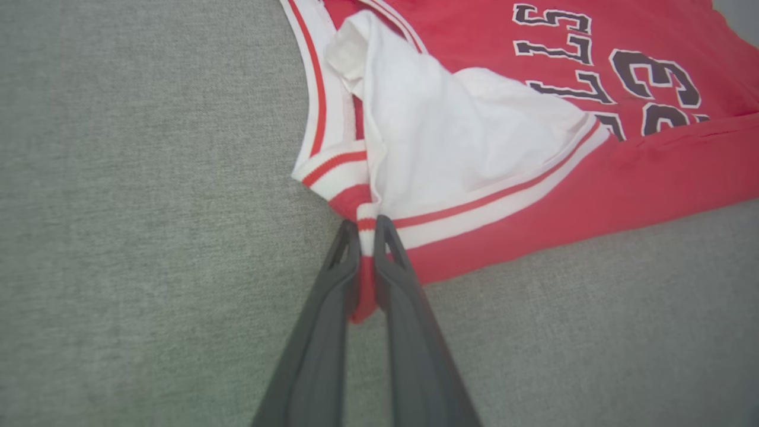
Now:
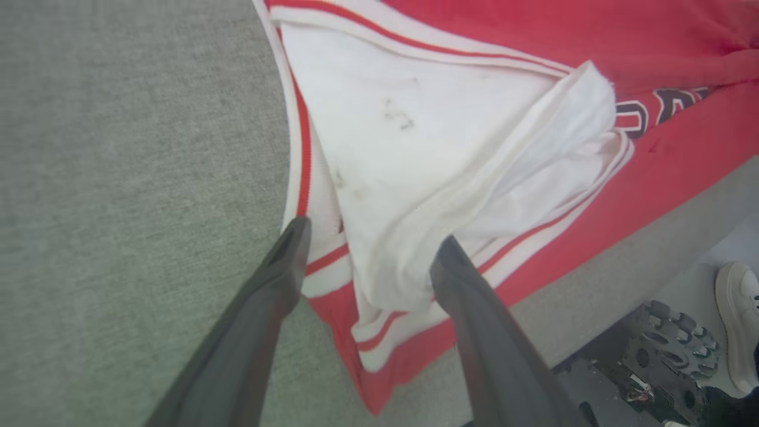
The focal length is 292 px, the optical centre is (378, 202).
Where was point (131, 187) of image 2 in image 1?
[219, 313]
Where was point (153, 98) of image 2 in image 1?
[249, 232]
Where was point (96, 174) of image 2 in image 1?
[192, 298]
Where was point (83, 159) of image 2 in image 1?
[183, 282]
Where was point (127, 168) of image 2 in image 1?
[218, 295]
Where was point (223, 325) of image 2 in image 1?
on the gripper
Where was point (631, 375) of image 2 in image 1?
out of view
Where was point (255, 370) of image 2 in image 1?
on the gripper
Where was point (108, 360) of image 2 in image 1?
out of view
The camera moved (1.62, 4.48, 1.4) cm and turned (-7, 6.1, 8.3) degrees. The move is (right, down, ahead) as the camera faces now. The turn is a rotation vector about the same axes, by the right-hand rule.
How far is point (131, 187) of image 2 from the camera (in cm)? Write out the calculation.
Same point in image 1: (219, 313)
Lens distortion: too large to triangulate
Depth ≈ 9.7 cm
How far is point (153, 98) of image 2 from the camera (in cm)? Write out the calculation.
Same point in image 1: (249, 232)
Lens distortion: small
Without the rotation = (249, 232) rotated by (7, -6.1, -8.3) degrees = (215, 218)
Disparity in y = 218 − 98 = 120 px
Pixels from centre = 218 − 202 = 16 px
Depth = (focal length × move down − pixels from centre × move ahead) ÷ disparity = (292 × 4.48 − 16 × 1.4) ÷ 120 = (1308.16 − 22.4) ÷ 120 = 1285.76 ÷ 120 = 10.7 cm
